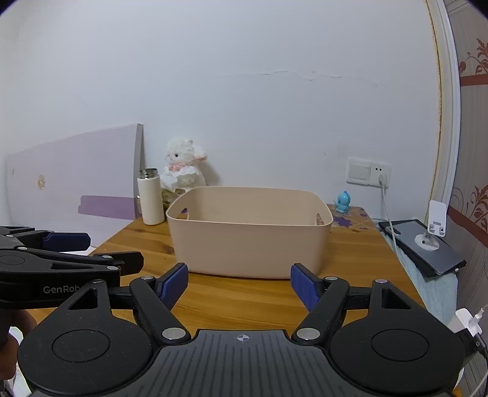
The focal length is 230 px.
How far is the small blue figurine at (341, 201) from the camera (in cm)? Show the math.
Physical size ≈ 7.3 cm
Endpoints: (339, 212), (345, 190)
Size in the image = sqrt((345 - 339)^2 + (212 - 190)^2) = 23 px
Distance = focal length * physical size / size in the image = 230 * 7.3 / 23 = 73.0 cm
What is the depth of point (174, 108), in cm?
75.8
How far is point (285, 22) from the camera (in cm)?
56.5
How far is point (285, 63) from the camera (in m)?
0.632
